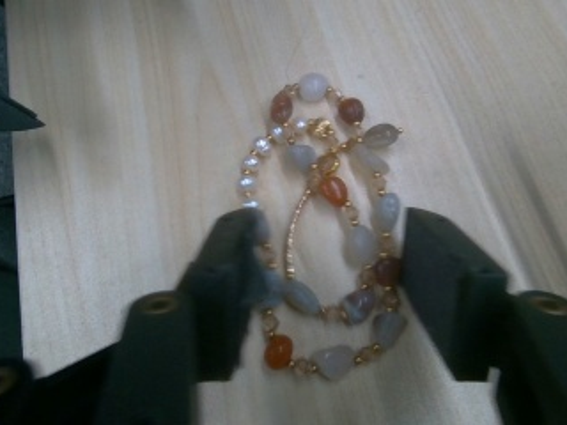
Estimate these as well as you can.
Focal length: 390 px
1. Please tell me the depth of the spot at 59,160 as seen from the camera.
About 12.4cm
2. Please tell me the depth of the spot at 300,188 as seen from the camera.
About 11.8cm
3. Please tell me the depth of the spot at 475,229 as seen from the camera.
About 11.3cm
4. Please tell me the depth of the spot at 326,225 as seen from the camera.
About 11.5cm
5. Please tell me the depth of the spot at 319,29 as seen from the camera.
About 13.5cm
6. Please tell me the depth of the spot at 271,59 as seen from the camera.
About 13.2cm
